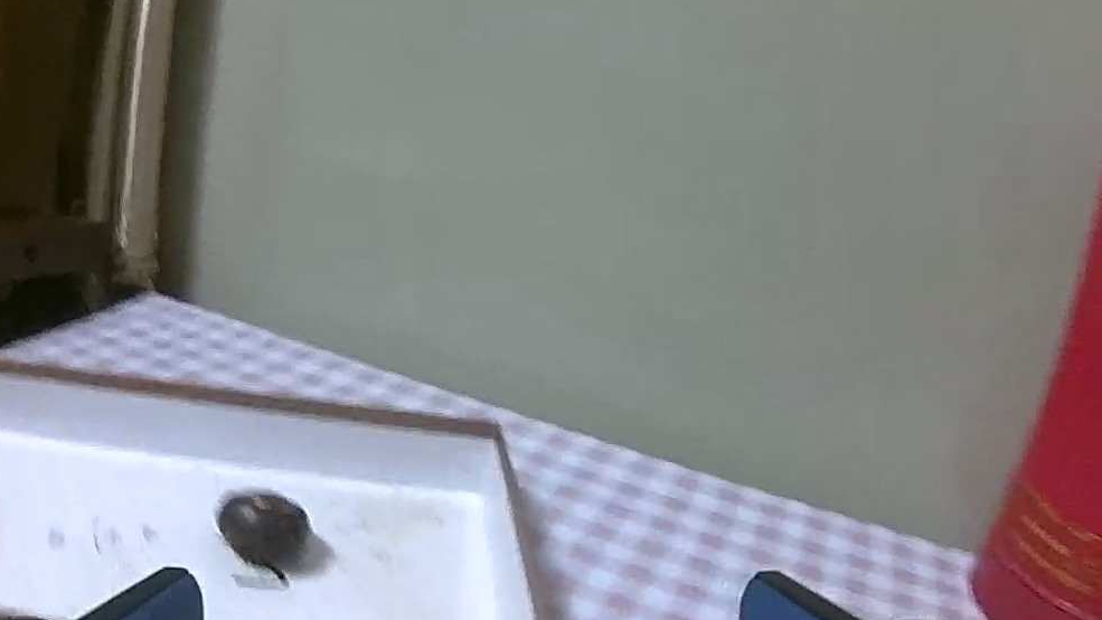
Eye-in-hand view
grip width for the dark round fruit (cm) ... 4
the dark round fruit depth (from camera) (cm) ... 36
